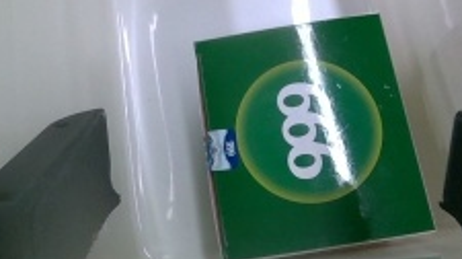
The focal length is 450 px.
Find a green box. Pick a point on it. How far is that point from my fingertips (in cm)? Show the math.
Where the fingertips would meet: pixel (272, 132), depth ≈ 11.2 cm
Green box: pixel (319, 188), depth ≈ 15.7 cm
Ahead = object depth - fingertip depth = 15.7 - 11.2 = 4.5 cm
Right of the fingertips ≈ 2.0 cm
Down from the fingertips ≈ 2.2 cm
Straight-line distance = √(ahead² + right² + down²) = √(4.5² + 2.0² + 2.2²) = 5.4 cm
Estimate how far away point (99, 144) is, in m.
0.090
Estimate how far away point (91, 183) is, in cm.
8.7
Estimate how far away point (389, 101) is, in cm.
16.3
